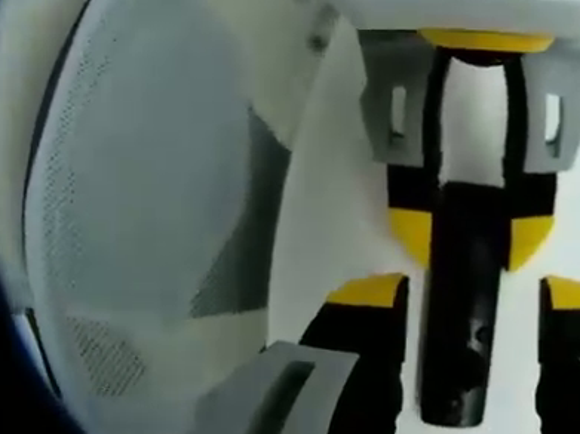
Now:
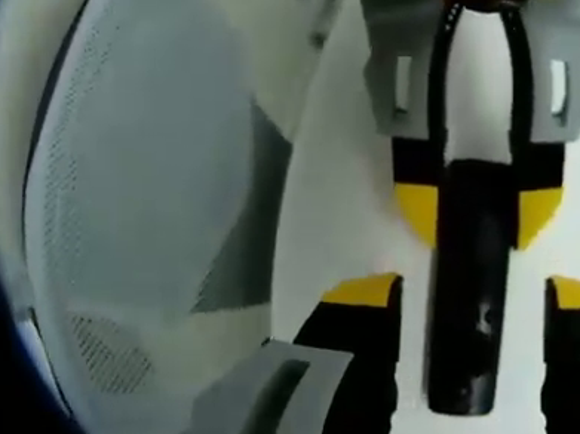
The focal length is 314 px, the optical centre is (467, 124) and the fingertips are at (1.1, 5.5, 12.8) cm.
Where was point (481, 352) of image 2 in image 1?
[472, 368]
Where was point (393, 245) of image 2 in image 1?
[390, 260]
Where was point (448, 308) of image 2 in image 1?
[440, 327]
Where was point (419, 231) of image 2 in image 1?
[413, 252]
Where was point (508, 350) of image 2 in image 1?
[498, 364]
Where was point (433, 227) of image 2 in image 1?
[427, 249]
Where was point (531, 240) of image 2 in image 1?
[522, 263]
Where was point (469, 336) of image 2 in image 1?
[460, 354]
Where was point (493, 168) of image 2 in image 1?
[486, 191]
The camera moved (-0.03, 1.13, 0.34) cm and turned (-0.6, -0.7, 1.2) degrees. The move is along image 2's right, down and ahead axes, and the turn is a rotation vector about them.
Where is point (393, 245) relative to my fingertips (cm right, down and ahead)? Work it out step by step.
Match in image 1: (390, 260)
Lens distortion: too large to triangulate
Depth by eye ≈ 16.5 cm
Right of the camera ≈ -4.2 cm
Down from the camera ≈ 6.8 cm
Offset = (right, down, depth) − fingertips = (-4.2, 6.8, 16.5) − (1.1, 5.5, 12.8) = (-5.3, 1.3, 3.7) cm
Between the fingers? no
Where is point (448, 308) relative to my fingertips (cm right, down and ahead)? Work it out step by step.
Match in image 1: (440, 327)
Lens distortion: too large to triangulate
Depth by eye ≈ 14.1 cm
Right of the camera ≈ -1.0 cm
Down from the camera ≈ 9.5 cm
Offset = (right, down, depth) − fingertips = (-1.0, 9.5, 14.1) − (1.1, 5.5, 12.8) = (-2.1, 4.0, 1.3) cm
Between the fingers? no
